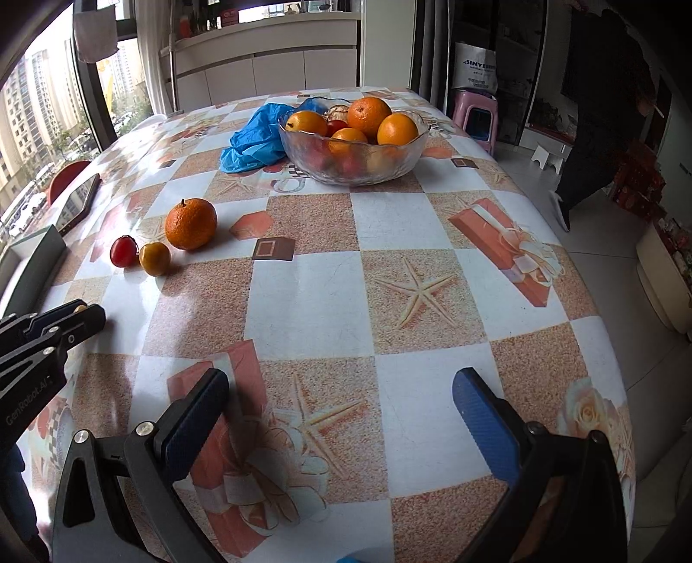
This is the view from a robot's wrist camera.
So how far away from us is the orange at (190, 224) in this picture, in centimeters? 14.3 centimeters
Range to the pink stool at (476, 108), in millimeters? 1117 millimeters
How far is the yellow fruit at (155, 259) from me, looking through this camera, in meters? 0.136 meters
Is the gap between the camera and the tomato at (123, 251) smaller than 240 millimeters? yes
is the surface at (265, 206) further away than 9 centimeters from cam yes
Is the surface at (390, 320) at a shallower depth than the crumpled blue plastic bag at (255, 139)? yes
